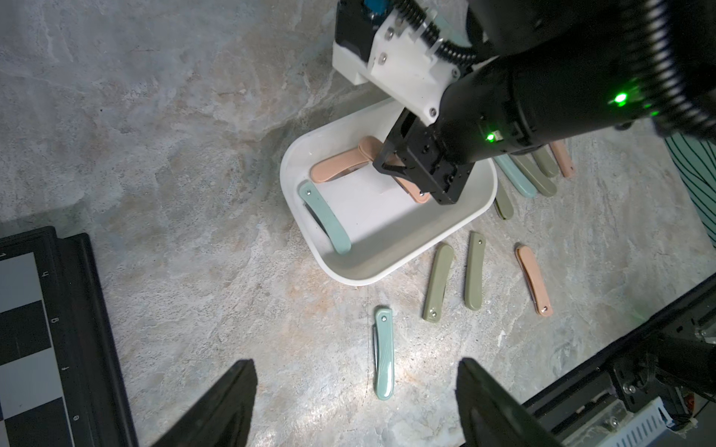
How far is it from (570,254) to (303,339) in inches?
16.48

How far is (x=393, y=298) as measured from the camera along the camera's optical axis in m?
0.322

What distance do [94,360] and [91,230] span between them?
123 millimetres

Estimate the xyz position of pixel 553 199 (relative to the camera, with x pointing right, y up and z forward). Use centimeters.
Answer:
(32.3, 4.3, 40.3)

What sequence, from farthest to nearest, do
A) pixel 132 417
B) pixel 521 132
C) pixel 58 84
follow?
pixel 58 84 > pixel 132 417 > pixel 521 132

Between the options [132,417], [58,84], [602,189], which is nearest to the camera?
[132,417]

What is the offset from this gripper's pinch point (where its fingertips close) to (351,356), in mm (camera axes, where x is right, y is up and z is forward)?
(-2, -93, 204)

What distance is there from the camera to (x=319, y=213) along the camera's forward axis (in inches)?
12.24

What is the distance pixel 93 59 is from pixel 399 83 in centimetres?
36.9

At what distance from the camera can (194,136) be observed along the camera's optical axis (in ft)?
0.992

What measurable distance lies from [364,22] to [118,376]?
1.185 ft

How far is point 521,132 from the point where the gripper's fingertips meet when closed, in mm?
158

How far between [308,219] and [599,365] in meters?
0.468

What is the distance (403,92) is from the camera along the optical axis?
17.3cm

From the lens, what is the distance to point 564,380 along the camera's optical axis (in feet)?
1.165

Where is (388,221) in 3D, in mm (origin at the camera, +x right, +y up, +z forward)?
(47, 8, 335)

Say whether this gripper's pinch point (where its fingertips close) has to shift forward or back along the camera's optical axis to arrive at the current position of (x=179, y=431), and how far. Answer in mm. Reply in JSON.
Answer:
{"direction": "back", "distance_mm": 33}

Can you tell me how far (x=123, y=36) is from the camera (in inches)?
11.96

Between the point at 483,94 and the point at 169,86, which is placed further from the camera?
the point at 169,86

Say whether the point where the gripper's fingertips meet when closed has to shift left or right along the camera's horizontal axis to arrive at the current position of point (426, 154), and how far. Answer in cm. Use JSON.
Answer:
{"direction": "right", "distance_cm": 5.7}

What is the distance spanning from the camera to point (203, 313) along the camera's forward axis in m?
0.274

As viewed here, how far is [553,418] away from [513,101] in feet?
1.335

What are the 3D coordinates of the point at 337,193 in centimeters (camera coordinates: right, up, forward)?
(-2.1, 4.1, 32.6)

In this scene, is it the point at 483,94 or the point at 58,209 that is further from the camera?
the point at 58,209

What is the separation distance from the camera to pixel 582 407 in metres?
0.355

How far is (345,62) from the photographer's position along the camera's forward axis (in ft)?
0.567

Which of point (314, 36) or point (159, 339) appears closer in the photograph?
point (159, 339)
